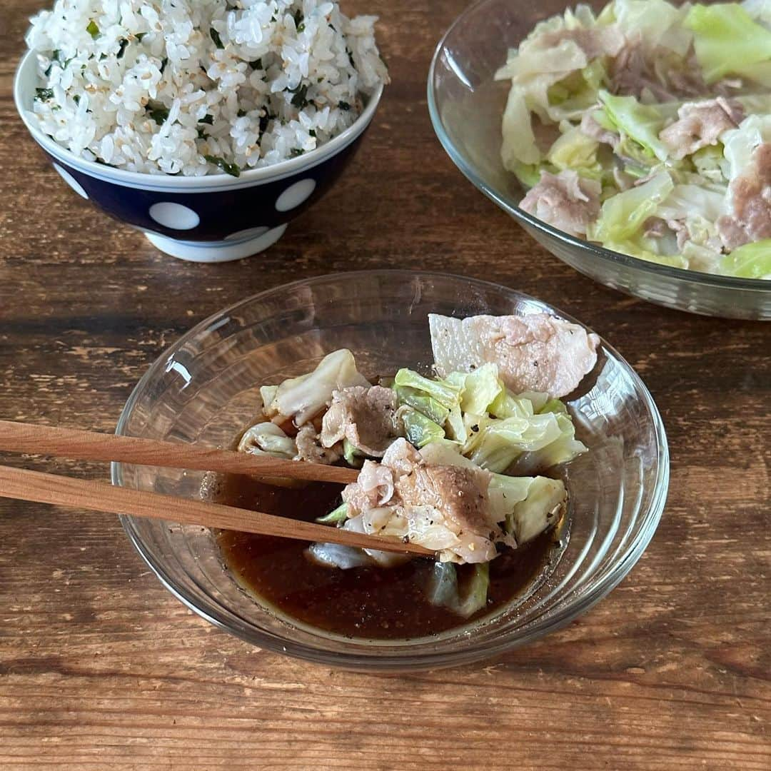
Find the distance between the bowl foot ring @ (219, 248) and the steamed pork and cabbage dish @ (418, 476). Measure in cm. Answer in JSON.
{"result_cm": 14.0}

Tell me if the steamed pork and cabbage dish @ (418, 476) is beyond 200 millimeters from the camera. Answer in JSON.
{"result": true}

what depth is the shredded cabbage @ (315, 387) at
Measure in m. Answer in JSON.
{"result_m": 0.397}

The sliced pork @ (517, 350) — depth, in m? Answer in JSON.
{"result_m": 0.397}

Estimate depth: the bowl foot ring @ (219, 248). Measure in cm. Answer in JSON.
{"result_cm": 45.3}

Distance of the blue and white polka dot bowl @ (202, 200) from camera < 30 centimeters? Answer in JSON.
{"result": false}

